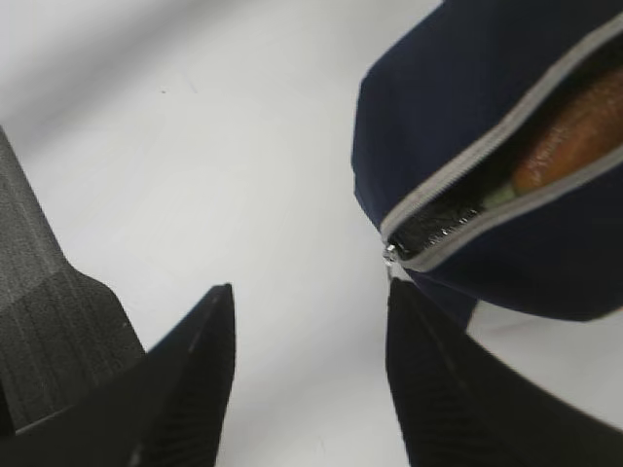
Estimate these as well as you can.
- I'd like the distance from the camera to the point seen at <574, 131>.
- 265 mm
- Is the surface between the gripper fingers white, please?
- Yes, the surface between the gripper fingers is white.
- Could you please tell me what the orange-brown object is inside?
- The orange-brown object is inside the open navy pouch.
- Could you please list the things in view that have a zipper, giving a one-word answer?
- Pouch
